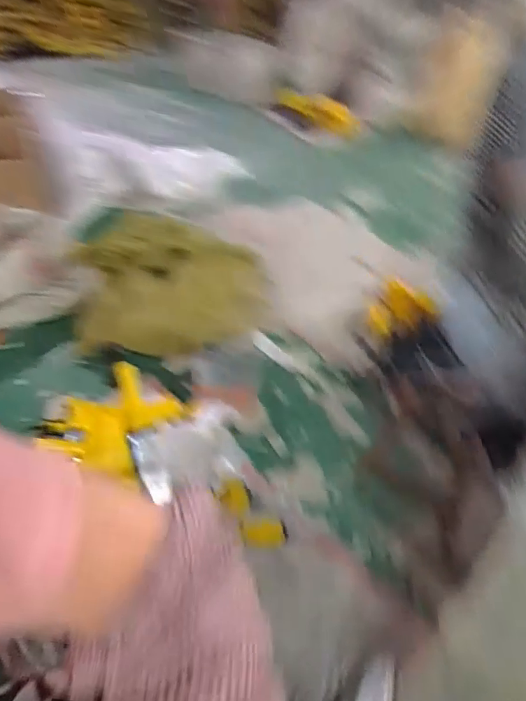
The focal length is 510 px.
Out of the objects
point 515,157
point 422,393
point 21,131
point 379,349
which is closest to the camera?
point 515,157

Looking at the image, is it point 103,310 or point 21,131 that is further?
point 21,131

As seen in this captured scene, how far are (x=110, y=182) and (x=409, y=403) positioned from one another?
1.658 metres

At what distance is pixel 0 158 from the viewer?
2.168 m

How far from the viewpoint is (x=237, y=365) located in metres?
1.708

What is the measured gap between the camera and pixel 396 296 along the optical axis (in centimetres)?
188.1

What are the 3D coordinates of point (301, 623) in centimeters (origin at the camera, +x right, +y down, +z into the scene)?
(8.4, 59.3, 111.5)

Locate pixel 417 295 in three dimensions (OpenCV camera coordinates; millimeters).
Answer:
(552, -196, 1830)

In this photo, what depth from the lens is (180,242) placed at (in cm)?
189.6

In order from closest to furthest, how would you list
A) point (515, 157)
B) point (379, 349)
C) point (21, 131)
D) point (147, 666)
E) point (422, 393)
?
point (147, 666) < point (515, 157) < point (422, 393) < point (379, 349) < point (21, 131)

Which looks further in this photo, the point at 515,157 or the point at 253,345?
the point at 253,345

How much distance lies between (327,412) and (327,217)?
1140mm

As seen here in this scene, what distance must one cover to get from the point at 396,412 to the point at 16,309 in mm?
1359

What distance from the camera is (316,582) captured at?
115.0cm

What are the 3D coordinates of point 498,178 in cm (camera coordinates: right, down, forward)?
(39.8, -29.0, 86.9)

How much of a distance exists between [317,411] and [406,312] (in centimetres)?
50.1

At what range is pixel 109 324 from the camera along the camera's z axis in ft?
5.892

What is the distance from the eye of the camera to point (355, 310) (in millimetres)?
1988

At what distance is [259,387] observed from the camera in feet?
5.383

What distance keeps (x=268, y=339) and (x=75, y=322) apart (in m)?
0.690

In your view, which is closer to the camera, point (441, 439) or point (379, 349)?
point (441, 439)

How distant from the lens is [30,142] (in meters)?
2.144

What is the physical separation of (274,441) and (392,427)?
15.29 inches
